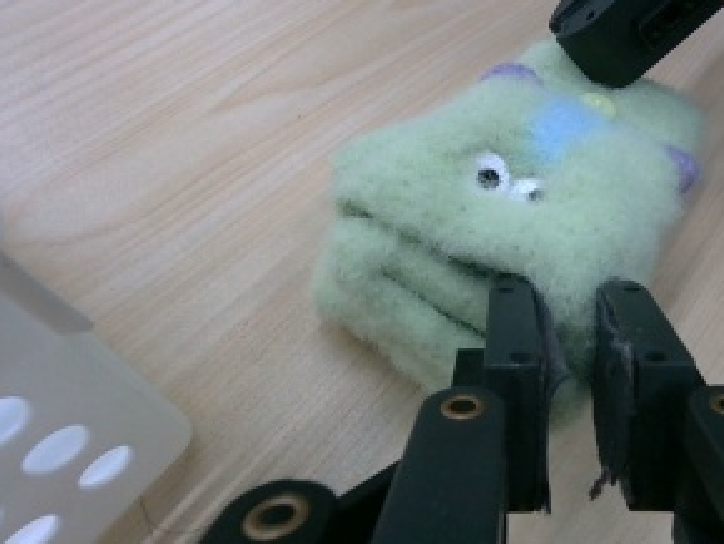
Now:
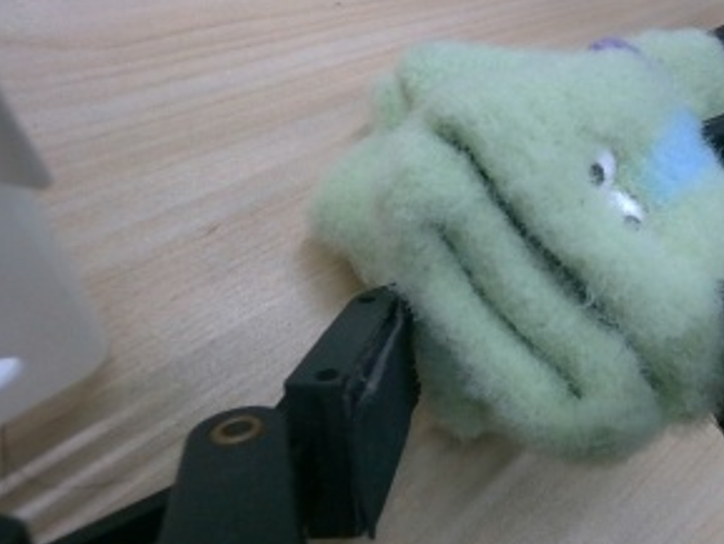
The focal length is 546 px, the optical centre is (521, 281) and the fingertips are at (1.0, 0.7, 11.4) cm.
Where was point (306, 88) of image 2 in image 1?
[290, 192]
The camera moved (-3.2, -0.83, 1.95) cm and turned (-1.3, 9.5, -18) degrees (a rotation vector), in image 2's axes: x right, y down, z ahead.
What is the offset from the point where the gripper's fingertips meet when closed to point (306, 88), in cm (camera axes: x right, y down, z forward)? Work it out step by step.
Match in image 1: (290, 192)
Lens distortion: small
Corrected for the turn = (290, 192) rotated by (1.3, -9.5, 18) degrees = (220, 83)
Parallax in x = 220 - 306 = -86 px
Pixels from centre = 220 - 521 = -301 px
Depth = (focal length * move right - pixels from centre * move ahead) / parallax = (546 * (-3.2) - (-301) * 1.95) / (-86) = (-1747.2 - (-586.95)) / (-86) = -1160.25 / (-86) = 13.5 cm
Right of the camera = (x - centre x) * depth / focal length = (306 - 521) * 13.5 / 546 = -5.3 cm
Down from the camera = (y - centre y) * depth / focal length = (88 - 281) * 13.5 / 546 = -4.8 cm
From the fingertips = (right, down, depth) - fingertips = (-5.3, -4.8, 13.5) - (1.0, 0.7, 11.4) = (-6.3, -5.5, 2.1) cm
Between the fingers? no
